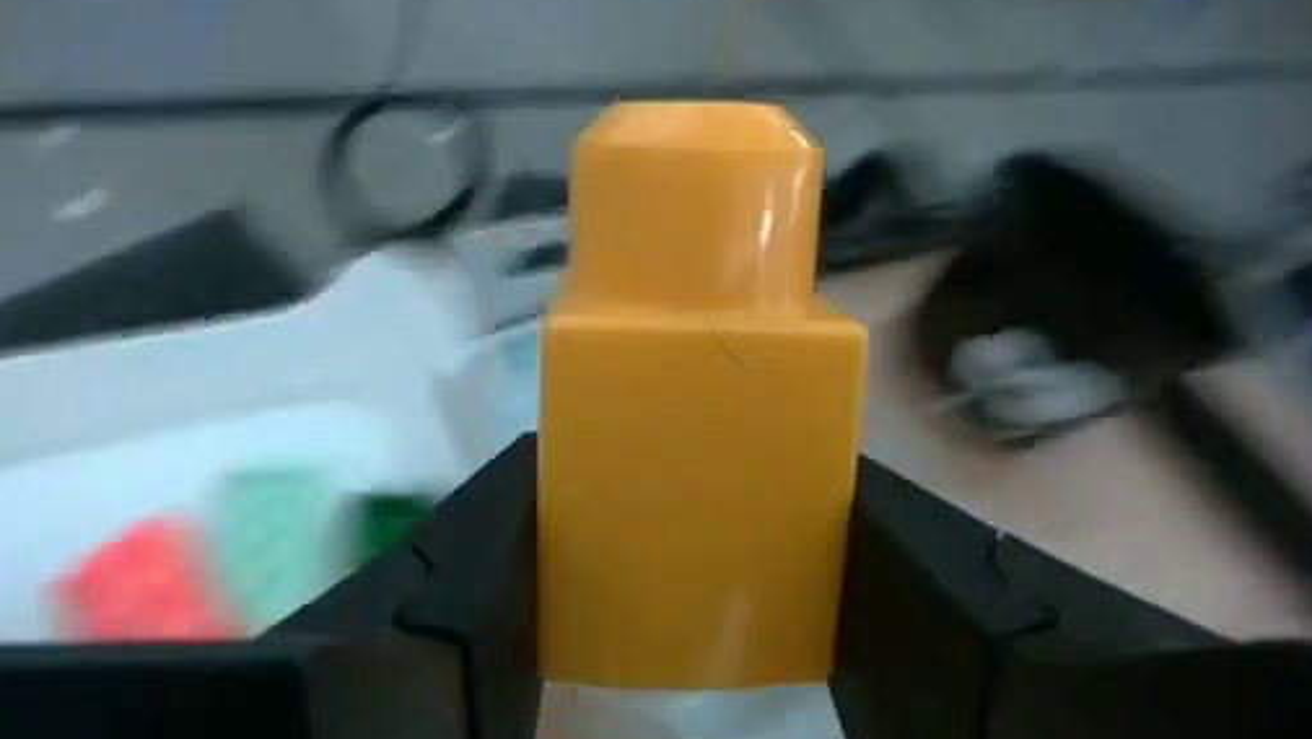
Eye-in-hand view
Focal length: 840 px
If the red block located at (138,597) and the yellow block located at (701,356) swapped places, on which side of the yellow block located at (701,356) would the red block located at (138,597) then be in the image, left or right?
right

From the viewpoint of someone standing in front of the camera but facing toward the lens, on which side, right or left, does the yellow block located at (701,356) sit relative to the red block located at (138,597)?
left

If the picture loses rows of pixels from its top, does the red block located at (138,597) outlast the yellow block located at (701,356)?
yes

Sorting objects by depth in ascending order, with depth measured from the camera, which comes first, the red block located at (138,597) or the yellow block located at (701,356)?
the yellow block

